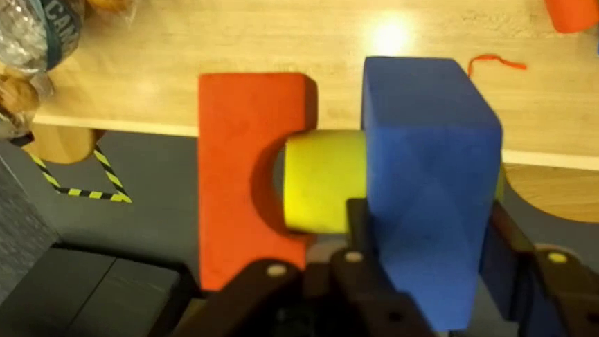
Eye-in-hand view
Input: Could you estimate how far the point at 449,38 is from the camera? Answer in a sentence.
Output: The depth of the point at 449,38 is 484 millimetres.
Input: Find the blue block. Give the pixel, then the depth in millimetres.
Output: 434,192, 145 millimetres
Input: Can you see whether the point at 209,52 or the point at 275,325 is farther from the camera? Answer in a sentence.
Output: For the point at 209,52 versus the point at 275,325, the deeper object is the point at 209,52.
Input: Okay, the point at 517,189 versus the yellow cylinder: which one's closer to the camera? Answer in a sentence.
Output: Of the point at 517,189 and the yellow cylinder, the shallower in depth is the yellow cylinder.
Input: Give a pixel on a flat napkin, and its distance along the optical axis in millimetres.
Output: I can't spot any flat napkin.
